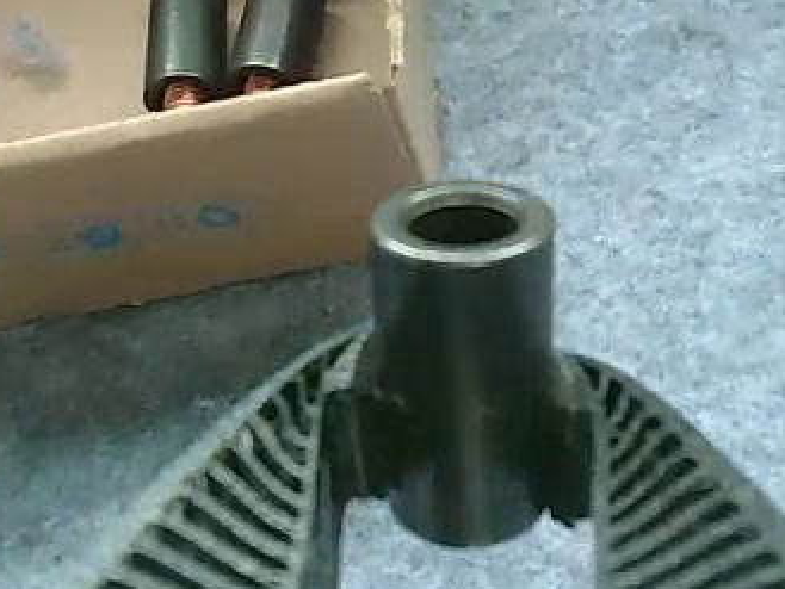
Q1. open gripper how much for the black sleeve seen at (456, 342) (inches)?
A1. It measures about 0.8 inches.

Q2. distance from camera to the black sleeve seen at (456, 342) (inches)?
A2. It's roughly 3.9 inches from the lens.

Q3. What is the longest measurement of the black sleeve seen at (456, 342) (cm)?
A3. Approximately 3.7 centimetres.

